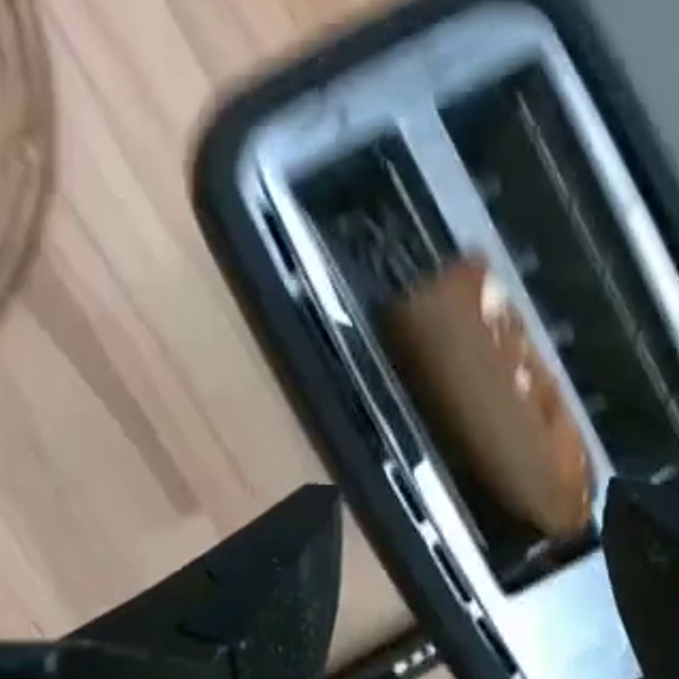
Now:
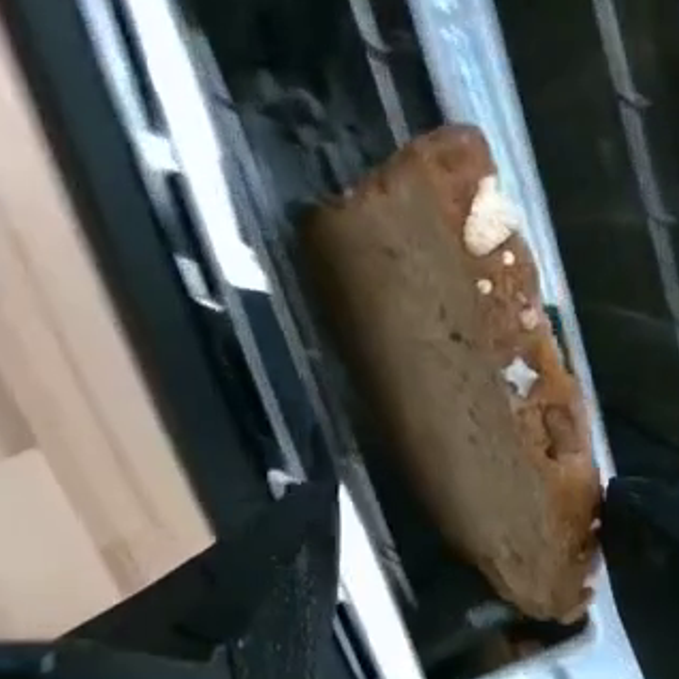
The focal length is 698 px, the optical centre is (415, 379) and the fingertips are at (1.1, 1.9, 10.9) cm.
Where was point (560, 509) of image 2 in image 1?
[558, 454]
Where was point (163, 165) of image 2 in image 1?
[299, 294]
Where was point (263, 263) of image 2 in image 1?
[363, 339]
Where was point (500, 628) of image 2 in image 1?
[548, 556]
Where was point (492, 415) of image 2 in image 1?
[510, 405]
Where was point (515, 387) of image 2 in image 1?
[522, 388]
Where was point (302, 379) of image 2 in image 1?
[398, 406]
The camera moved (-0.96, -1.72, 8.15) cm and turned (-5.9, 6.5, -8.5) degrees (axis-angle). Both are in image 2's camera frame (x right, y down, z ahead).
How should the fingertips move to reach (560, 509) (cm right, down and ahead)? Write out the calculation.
Match in image 1: (558, 454)
Lens distortion: small
Without the rotation = (558, 454) rotated by (5.9, -6.5, 8.5) degrees = (470, 395)
Shift in y = 395 - 509 = -114 px
Pixels from centre = 395 - 379 = 16 px
Depth = (focal length * move down - pixels from centre * move ahead) / shift = (698 * (-1.72) - 16 * 8.15) / (-114) = (-1200.56 - 130.4) / (-114) = -1330.96 / (-114) = 11.7 cm
Right of the camera = (x - centre x) * depth / focal length = (560 - 415) * 11.7 / 698 = 2.4 cm
Down from the camera = (y - centre y) * depth / focal length = (509 - 379) * 11.7 / 698 = 2.2 cm
From the fingertips = (right, down, depth) - fingertips = (2.4, 2.2, 11.7) - (1.1, 1.9, 10.9) = (1.3, 0.3, 0.8) cm
Would closing now pinch that exact spot? maybe
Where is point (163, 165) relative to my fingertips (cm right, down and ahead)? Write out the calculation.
Match in image 1: (299, 294)
Lens distortion: small
Without the rotation = (299, 294) rotated by (5.9, -6.5, 8.5) degrees = (233, 194)
Shift in x = 233 - 163 = 70 px
Pixels from centre = 233 - 415 = -182 px
Depth = (focal length * move right - pixels from centre * move ahead) / shift = (698 * (-0.96) - (-182) * 8.15) / 70 = (-670.08 - (-1483.3)) / 70 = 813.22 / 70 = 11.6 cm
Right of the camera = (x - centre x) * depth / focal length = (163 - 415) * 11.6 / 698 = -4.2 cm
Down from the camera = (y - centre y) * depth / focal length = (165 - 379) * 11.6 / 698 = -3.6 cm
From the fingertips = (right, down, depth) - fingertips = (-4.2, -3.6, 11.6) - (1.1, 1.9, 10.9) = (-5.3, -5.5, 0.7) cm
Would closing now pinch that exact spot? no
